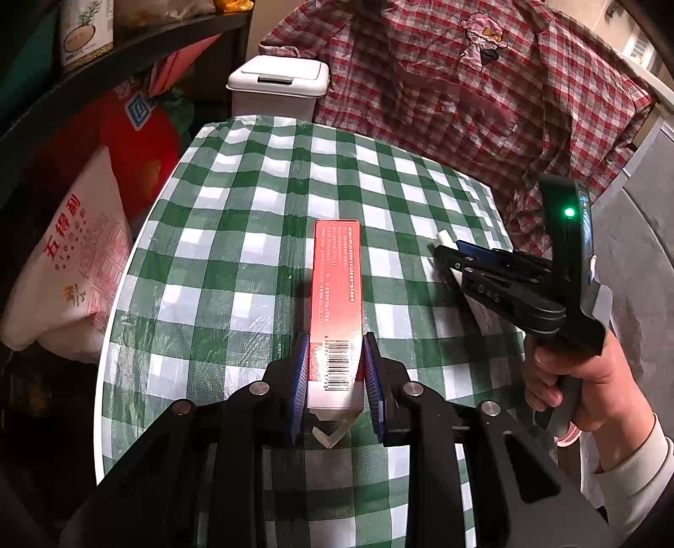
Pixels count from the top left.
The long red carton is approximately 2.5 cm in width.
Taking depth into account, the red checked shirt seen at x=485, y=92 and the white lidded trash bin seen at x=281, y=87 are 44.8 cm apart.
